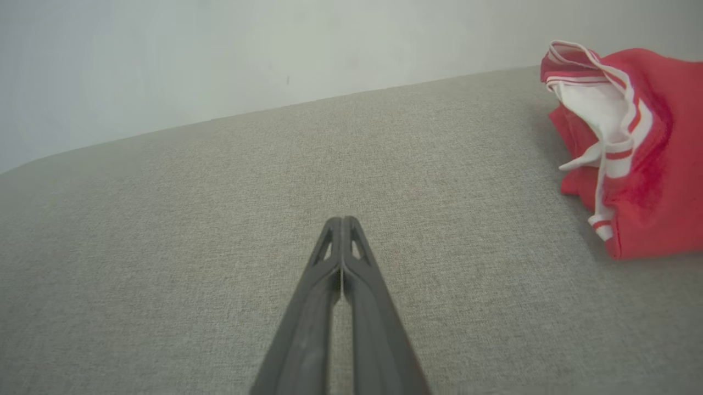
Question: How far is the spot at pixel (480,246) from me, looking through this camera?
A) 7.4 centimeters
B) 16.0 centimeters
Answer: B) 16.0 centimeters

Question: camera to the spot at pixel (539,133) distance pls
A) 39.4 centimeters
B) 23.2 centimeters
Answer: B) 23.2 centimeters

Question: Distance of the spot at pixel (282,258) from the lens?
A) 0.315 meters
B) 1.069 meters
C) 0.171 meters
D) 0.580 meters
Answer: C) 0.171 meters

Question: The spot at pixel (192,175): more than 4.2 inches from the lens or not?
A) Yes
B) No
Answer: A) Yes

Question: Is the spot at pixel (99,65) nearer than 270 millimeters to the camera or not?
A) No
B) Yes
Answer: A) No

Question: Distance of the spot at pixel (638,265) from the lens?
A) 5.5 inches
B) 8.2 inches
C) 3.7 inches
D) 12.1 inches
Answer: A) 5.5 inches

